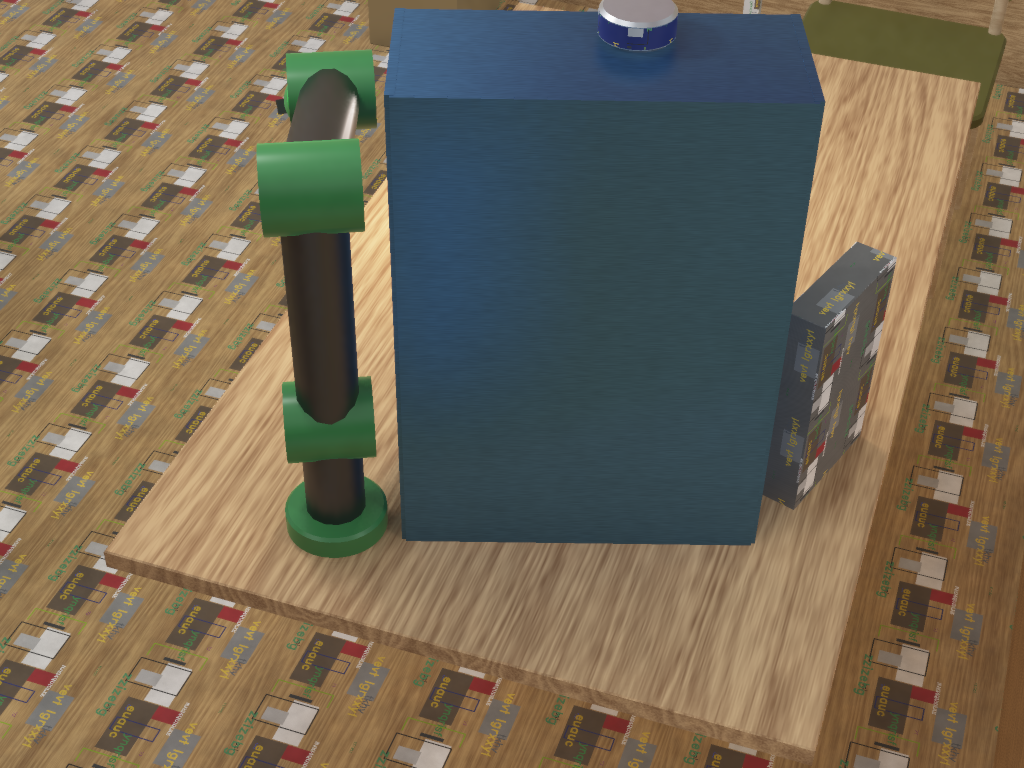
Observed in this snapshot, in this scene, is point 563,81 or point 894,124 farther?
point 894,124

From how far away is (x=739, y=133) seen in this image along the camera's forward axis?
1652 millimetres

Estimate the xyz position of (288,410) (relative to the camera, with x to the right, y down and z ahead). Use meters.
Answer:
(-0.264, 0.031, 1.895)

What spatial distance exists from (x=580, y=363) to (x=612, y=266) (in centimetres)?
14.1

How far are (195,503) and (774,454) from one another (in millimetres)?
751

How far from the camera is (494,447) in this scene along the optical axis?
193.4cm

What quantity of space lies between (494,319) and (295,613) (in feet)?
1.50

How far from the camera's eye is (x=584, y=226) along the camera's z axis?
68.00 inches

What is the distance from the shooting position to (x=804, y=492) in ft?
6.88

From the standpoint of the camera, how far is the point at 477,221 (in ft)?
5.66

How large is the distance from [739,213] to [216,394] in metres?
1.78

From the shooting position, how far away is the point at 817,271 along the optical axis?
8.196ft

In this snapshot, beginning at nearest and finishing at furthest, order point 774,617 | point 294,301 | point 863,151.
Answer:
point 294,301, point 774,617, point 863,151

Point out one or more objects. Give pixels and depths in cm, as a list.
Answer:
- box [827, 371]: 196.8 cm

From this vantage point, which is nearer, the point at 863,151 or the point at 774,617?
the point at 774,617

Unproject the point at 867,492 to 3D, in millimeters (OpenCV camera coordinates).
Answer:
(469, 143, 2119)

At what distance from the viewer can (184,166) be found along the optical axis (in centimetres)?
392.2

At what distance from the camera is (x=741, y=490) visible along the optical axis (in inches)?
77.91
